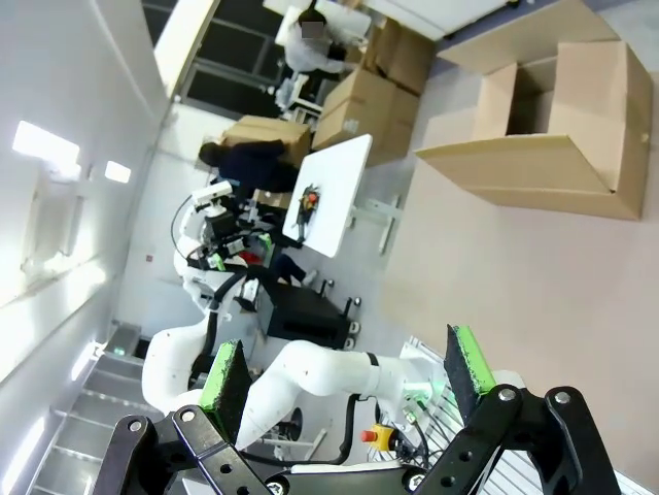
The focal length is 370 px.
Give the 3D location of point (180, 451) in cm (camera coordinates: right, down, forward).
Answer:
(-4.4, 5.7, 9.3)

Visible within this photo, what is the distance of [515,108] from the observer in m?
0.69

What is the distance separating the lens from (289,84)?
4.79 meters

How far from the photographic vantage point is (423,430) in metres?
0.88

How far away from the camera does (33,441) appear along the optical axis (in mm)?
2234

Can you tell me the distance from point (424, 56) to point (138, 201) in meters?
4.61

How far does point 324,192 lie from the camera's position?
6.612 ft

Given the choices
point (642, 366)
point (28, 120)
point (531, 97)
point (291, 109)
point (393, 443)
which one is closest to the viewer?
point (642, 366)

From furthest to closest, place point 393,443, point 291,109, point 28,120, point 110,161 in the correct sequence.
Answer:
1. point 291,109
2. point 110,161
3. point 28,120
4. point 393,443

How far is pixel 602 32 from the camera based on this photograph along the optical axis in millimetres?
361

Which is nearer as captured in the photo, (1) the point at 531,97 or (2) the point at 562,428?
(2) the point at 562,428

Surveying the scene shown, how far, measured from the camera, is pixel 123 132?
11.329ft

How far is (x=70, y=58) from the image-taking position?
69.28 inches

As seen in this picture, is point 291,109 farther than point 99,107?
Yes

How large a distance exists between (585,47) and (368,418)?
246.7 cm

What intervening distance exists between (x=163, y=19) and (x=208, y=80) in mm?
1331

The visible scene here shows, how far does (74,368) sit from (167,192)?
119.95 inches

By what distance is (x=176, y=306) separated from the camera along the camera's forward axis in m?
5.69

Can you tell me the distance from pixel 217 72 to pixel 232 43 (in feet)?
1.95

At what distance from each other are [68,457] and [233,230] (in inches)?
138.43

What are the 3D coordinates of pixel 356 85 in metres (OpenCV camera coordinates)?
(0.200, -1.287, 2.649)

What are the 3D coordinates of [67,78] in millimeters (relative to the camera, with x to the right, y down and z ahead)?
(-1722, -1152, 1835)
